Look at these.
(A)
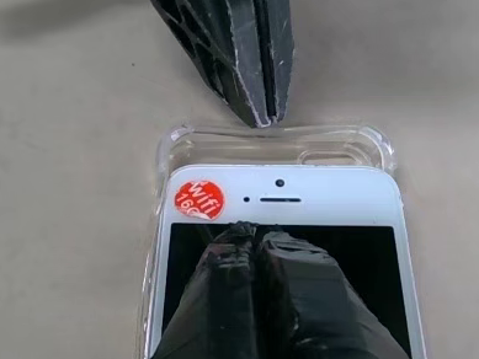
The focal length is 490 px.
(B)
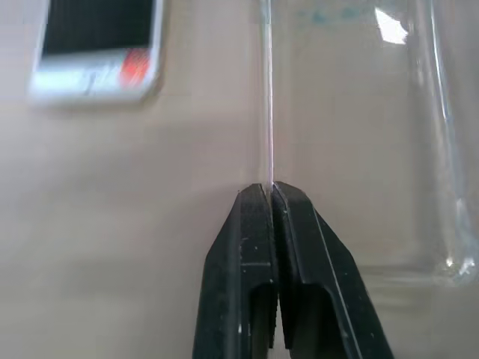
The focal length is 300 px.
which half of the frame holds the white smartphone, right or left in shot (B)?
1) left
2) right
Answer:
1
